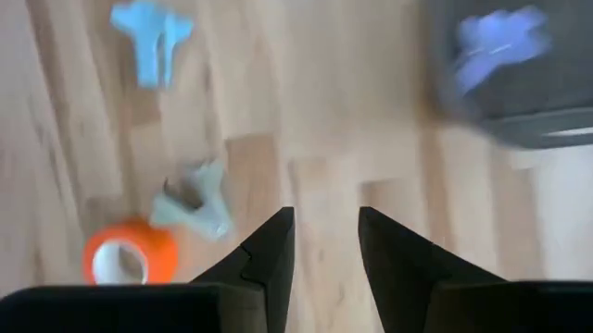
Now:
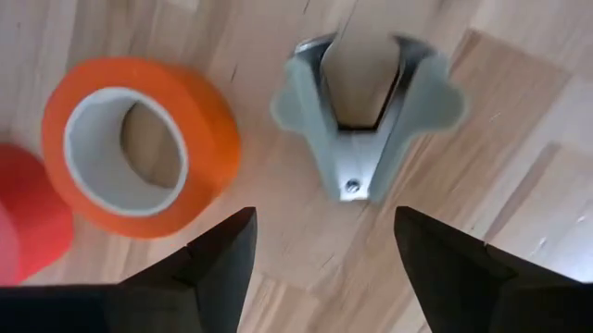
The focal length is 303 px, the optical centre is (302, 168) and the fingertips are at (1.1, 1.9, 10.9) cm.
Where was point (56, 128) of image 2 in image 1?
[88, 264]
